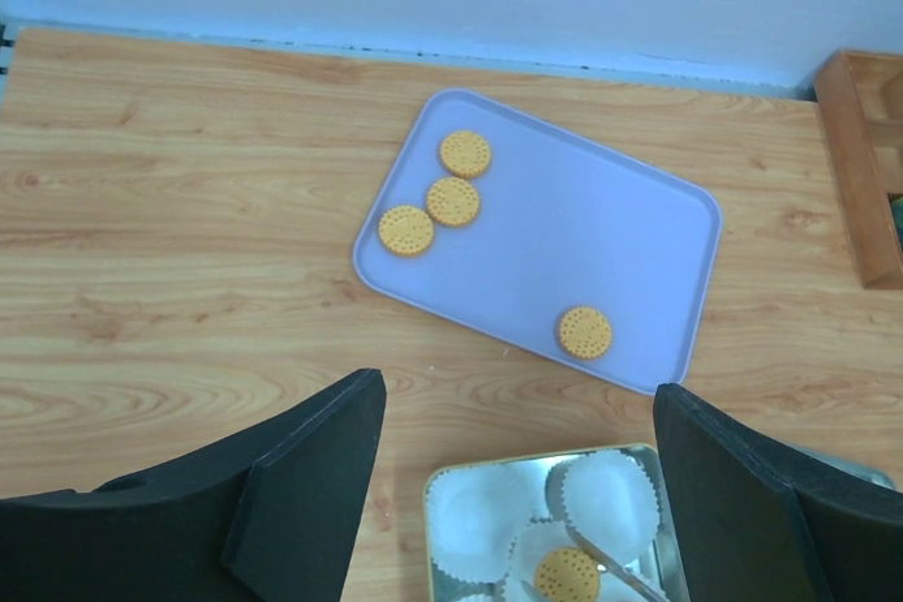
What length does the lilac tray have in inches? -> Approximately 12.4 in.
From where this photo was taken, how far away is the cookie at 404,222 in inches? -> It's roughly 19.4 in from the lens.
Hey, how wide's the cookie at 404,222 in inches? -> Approximately 1.8 in.
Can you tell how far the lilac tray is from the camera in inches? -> 20.9 in.
